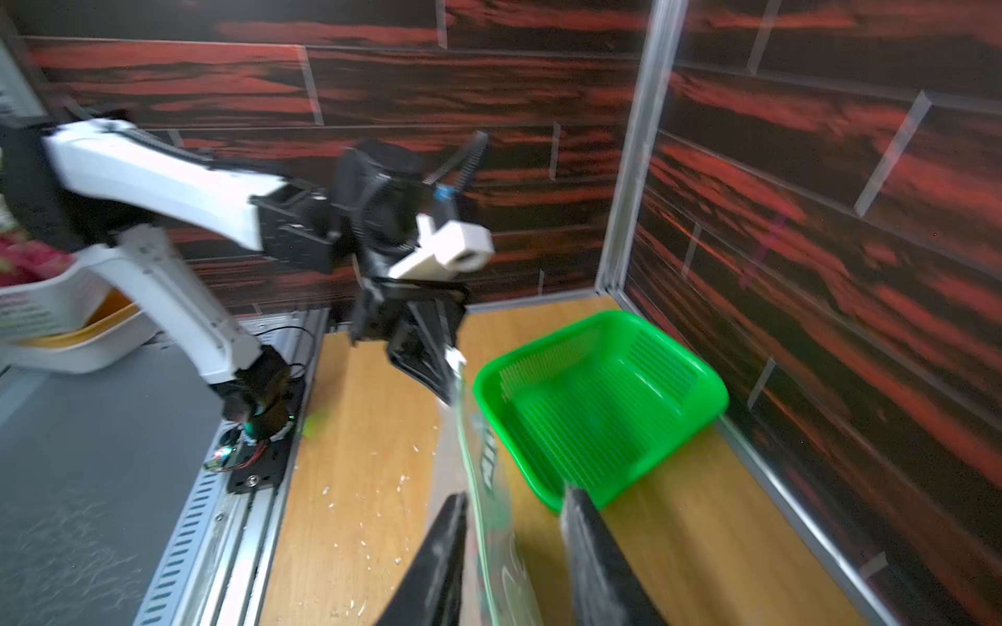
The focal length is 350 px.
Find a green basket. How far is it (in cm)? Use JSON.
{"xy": [600, 396], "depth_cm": 67.0}
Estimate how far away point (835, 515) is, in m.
0.487
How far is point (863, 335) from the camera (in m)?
0.421
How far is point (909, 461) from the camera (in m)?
0.396
